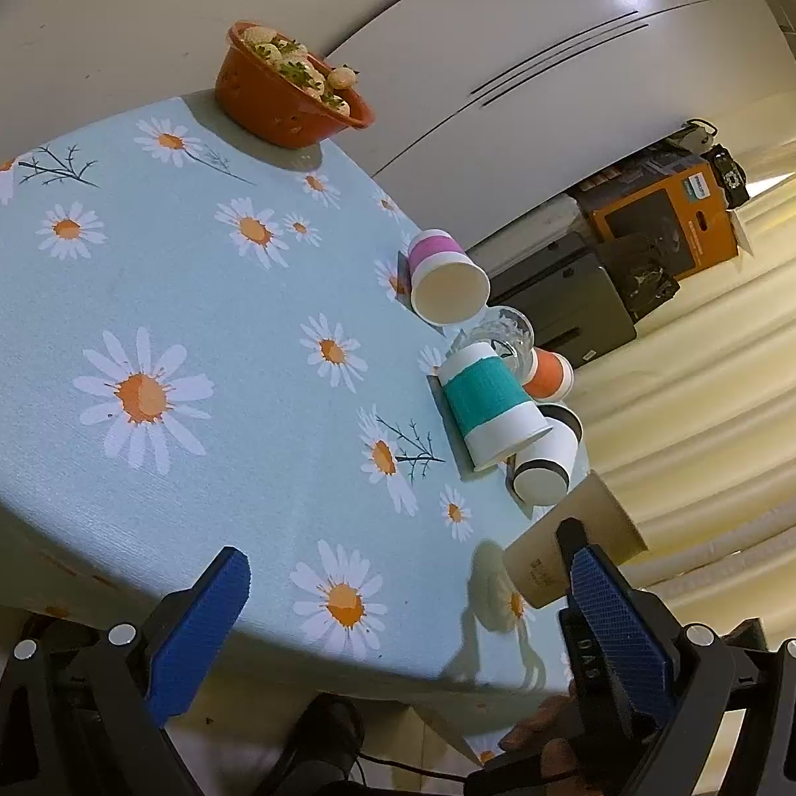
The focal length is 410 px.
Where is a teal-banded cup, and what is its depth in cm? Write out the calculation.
Pixel: (496, 418)
Opposite edges: (464, 348), (516, 452)
Span in pixels = sqrt((516 - 464)^2 + (452 - 348)^2) = 116 px
Physical span: about 9.5 cm
Distance = focal length * physical span / span in pixels = 410 * 9.5 / 116 = 33.6 cm
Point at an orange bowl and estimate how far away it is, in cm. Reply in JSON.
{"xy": [267, 105], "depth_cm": 23.7}
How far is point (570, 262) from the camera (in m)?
1.18
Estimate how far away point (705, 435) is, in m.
0.95
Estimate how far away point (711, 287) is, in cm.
113.8
